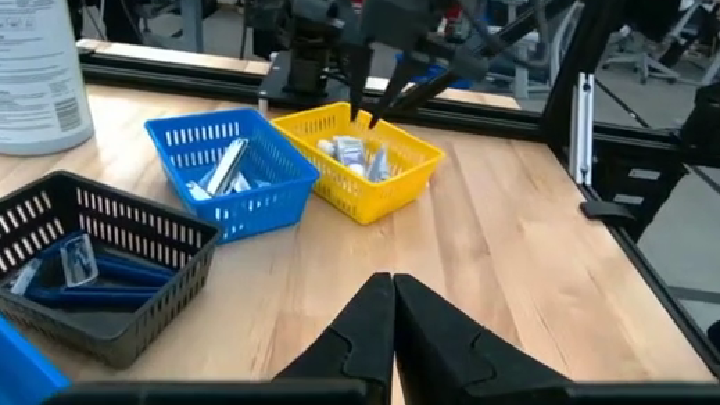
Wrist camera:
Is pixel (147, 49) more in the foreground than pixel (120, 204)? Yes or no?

no

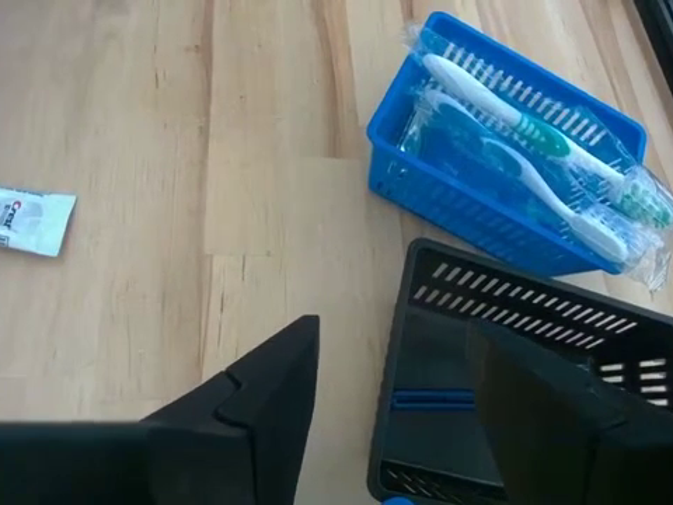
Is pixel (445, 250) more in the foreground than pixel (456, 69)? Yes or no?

yes

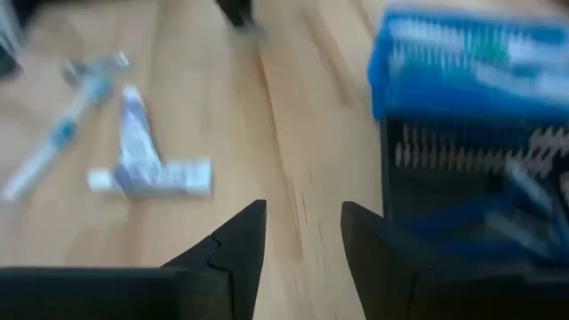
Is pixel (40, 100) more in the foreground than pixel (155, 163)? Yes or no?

no

